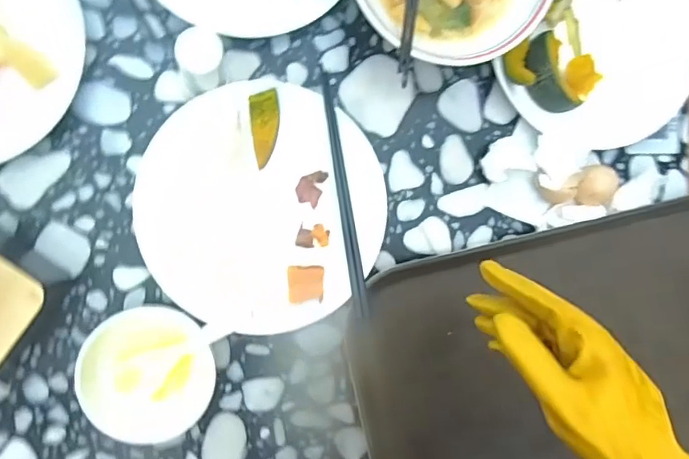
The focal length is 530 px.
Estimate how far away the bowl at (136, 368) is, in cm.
47.9
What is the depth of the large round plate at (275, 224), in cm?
49.2
